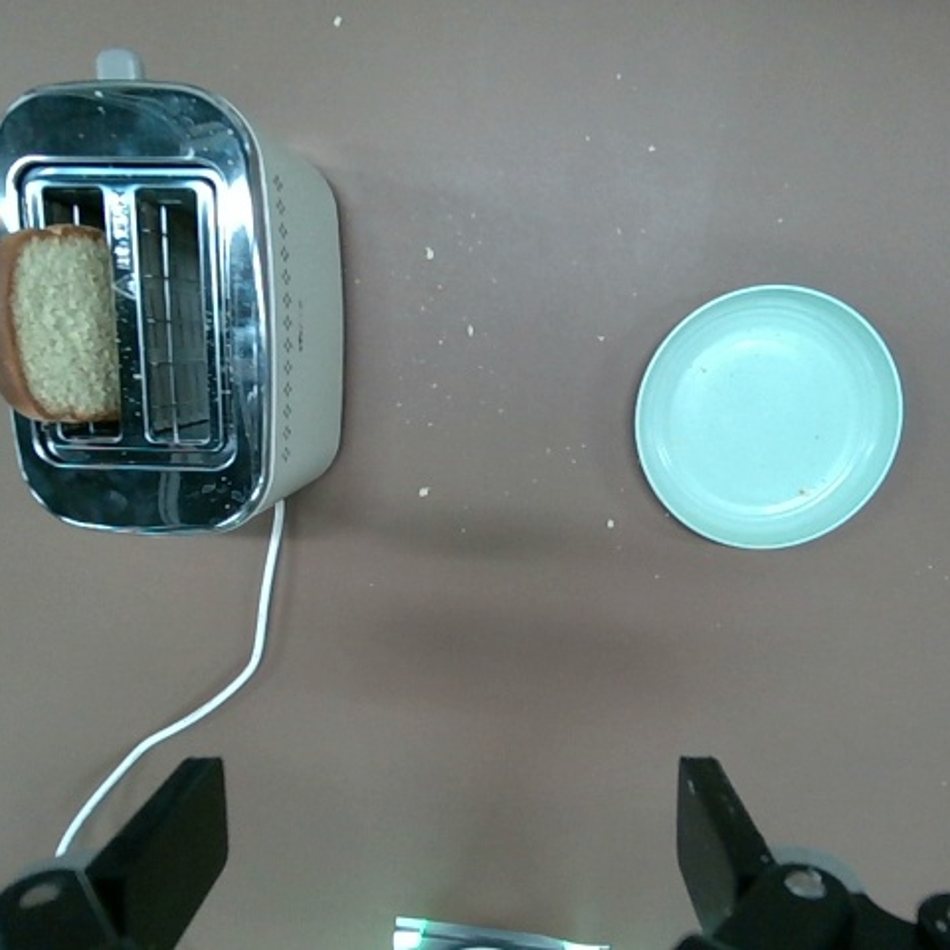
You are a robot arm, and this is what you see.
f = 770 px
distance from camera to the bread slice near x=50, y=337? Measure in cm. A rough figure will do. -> 40
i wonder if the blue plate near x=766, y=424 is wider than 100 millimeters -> yes
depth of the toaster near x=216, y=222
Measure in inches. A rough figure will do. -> 16
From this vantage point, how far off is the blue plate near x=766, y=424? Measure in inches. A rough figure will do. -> 23
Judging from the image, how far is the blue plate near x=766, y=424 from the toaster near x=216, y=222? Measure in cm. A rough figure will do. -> 41
